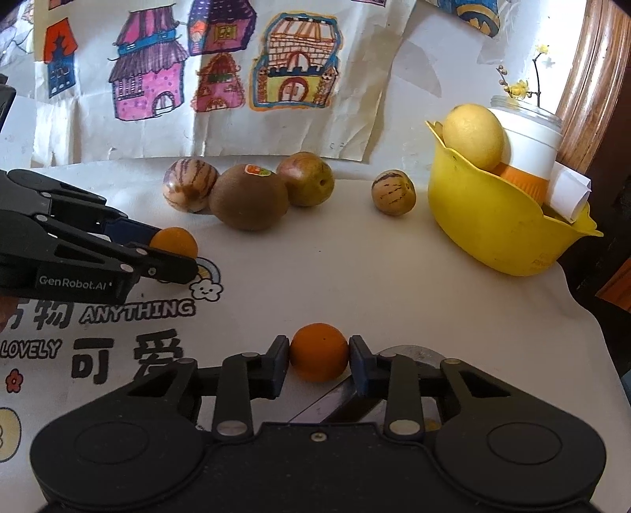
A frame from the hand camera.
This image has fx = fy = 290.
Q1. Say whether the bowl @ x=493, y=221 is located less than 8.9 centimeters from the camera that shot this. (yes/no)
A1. no

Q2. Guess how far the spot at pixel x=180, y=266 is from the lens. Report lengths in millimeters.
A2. Around 171 millimeters.

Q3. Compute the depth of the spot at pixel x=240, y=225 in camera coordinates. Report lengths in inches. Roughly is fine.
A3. Close to 9 inches.

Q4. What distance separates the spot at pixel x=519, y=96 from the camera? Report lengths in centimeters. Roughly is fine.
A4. Roughly 23 centimeters.

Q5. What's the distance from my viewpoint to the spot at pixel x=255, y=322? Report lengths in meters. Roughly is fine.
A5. Depth: 0.19 meters.

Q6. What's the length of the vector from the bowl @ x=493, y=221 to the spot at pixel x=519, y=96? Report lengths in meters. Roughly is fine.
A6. They're about 0.18 meters apart.

